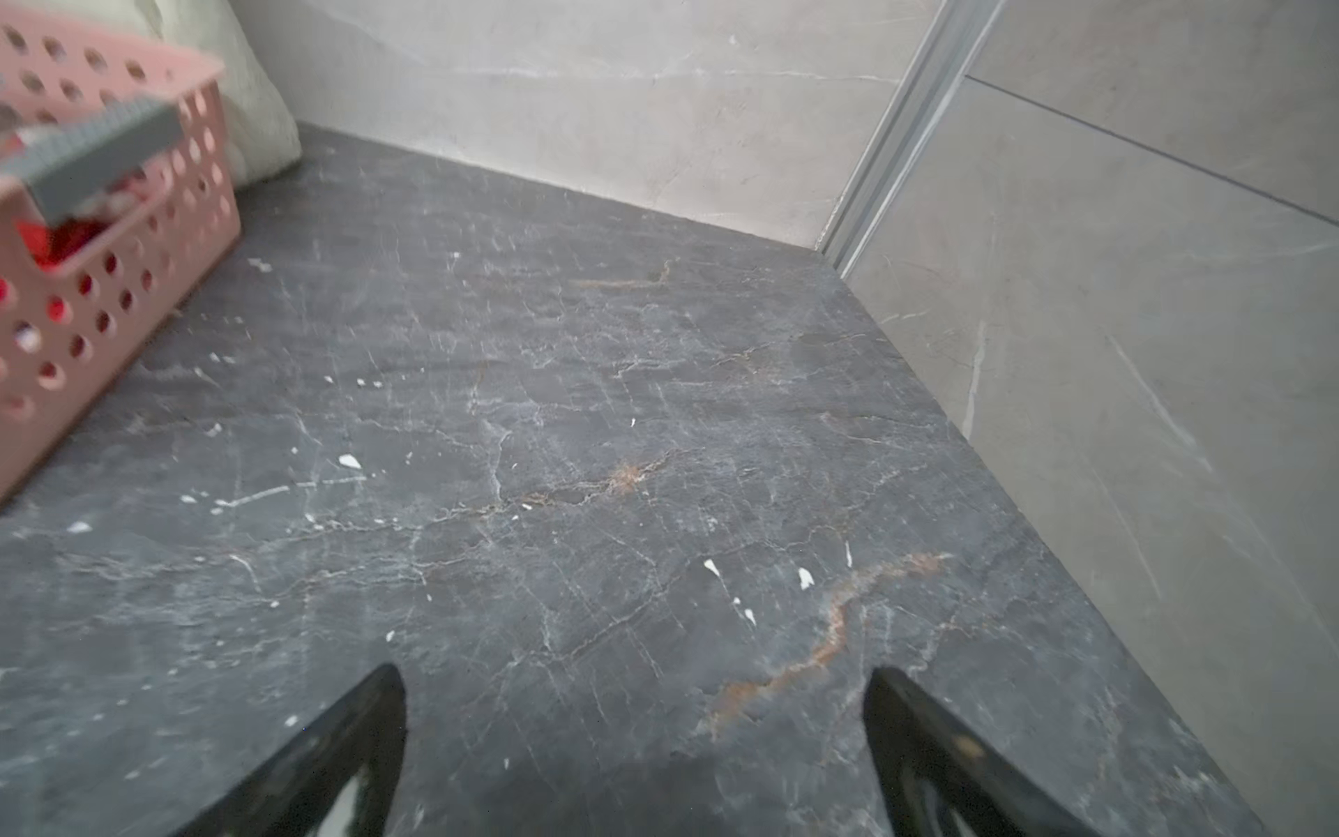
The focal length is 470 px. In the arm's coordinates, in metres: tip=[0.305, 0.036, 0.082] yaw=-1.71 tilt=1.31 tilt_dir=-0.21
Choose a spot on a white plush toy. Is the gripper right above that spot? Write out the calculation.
White plush toy: at (245, 109)
Where the gripper would land: (580, 784)
Error right in the image: about -0.235 m
Error up in the image: about 0.273 m
Image right, in the arm's axes = (cos(yaw), sin(yaw)) = (cos(-1.71), sin(-1.71)) = (-0.139, -0.990)
Image up, in the arm's axes = (-sin(yaw), cos(yaw)) = (0.990, -0.139)
Move = error right * image right + error up * image up = -0.235 * (-0.139, -0.990) + 0.273 * (0.990, -0.139) = (0.303, 0.195) m
New position = tip + move = (0.305, 0.036) + (0.303, 0.195) = (0.608, 0.231) m
Distance to move = sqrt(0.303^2 + 0.195^2) = 0.360 m
Lined up (within 0.02 m)? 0.360 >= 0.02, so no
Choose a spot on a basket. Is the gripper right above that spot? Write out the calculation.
Basket: at (109, 291)
Where the gripper would land: (580, 784)
Error right in the image: about -0.201 m
Error up in the image: about 0.124 m
Image right, in the arm's axes = (cos(yaw), sin(yaw)) = (cos(-1.71), sin(-1.71)) = (-0.139, -0.990)
Image up, in the arm's axes = (-sin(yaw), cos(yaw)) = (0.990, -0.139)
Move = error right * image right + error up * image up = -0.201 * (-0.139, -0.990) + 0.124 * (0.990, -0.139) = (0.151, 0.182) m
New position = tip + move = (0.305, 0.036) + (0.151, 0.182) = (0.456, 0.218) m
Distance to move = sqrt(0.151^2 + 0.182^2) = 0.236 m
Lined up (within 0.02 m)? 0.236 >= 0.02, so no
